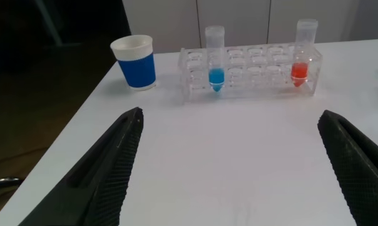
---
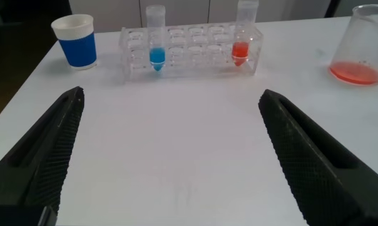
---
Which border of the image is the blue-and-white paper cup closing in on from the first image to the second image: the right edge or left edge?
left edge
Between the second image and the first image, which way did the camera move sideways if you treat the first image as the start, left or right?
right
